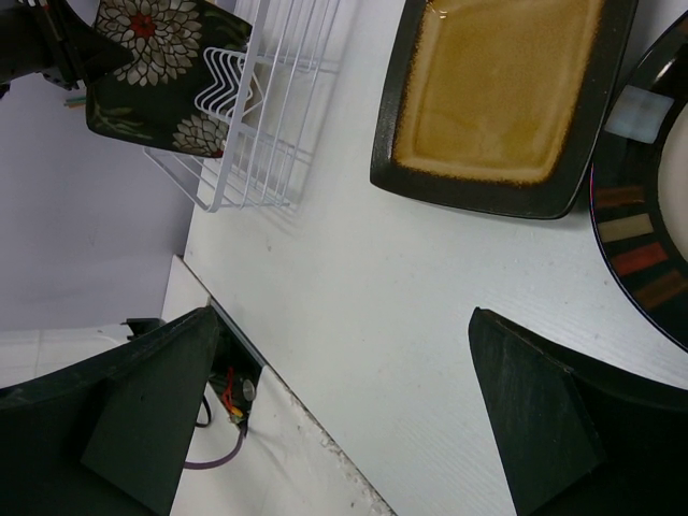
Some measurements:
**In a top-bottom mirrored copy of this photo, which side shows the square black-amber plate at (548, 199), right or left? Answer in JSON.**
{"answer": "right"}

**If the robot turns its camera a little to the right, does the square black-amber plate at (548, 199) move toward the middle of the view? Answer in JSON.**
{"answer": "yes"}

